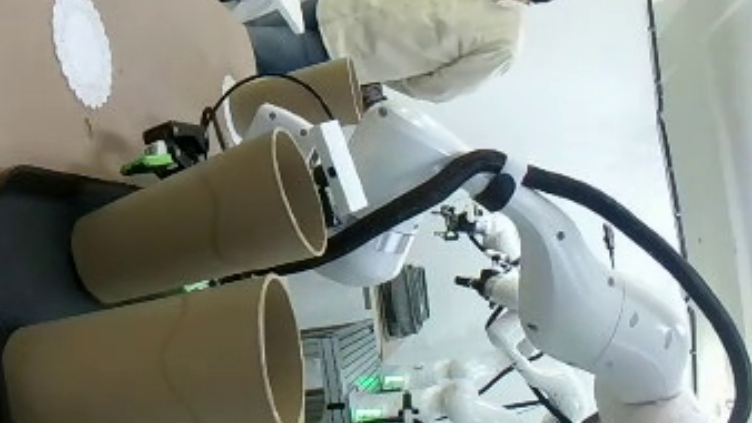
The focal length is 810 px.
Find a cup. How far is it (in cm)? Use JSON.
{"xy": [205, 361], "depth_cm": 38.3}
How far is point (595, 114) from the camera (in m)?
3.36
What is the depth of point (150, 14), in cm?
77.5
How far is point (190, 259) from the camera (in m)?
0.51
